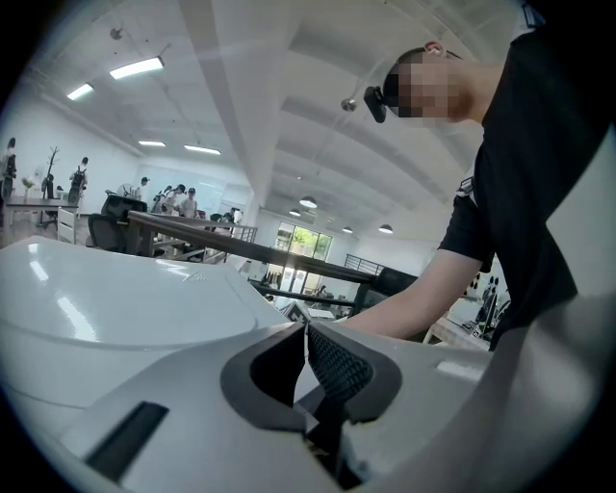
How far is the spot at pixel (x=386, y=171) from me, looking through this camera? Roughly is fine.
3.4 metres
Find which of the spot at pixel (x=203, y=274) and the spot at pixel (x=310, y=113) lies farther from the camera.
the spot at pixel (x=310, y=113)
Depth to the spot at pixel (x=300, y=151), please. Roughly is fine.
3.5 metres
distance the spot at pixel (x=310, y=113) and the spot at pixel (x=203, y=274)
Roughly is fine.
3.4 metres
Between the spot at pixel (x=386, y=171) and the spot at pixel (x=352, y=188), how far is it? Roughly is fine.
1.3 metres
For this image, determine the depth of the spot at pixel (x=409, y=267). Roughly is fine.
4.7 metres
